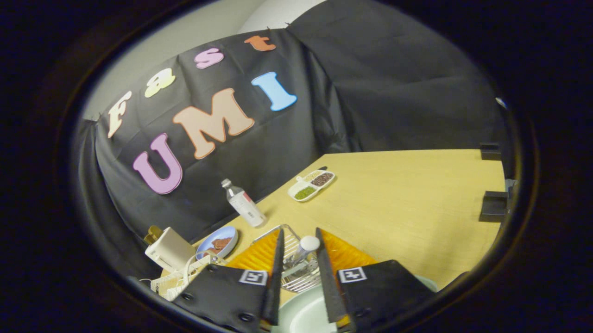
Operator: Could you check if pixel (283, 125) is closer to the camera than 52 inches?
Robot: Yes.
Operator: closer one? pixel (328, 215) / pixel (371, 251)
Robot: Pixel (371, 251).
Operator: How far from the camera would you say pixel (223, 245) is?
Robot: Approx. 15.3 inches.
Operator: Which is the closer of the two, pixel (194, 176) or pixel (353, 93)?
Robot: Pixel (194, 176).
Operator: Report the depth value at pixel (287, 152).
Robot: Approx. 33.6 inches.
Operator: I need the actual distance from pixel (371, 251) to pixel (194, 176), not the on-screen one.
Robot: Approx. 32.4 inches.
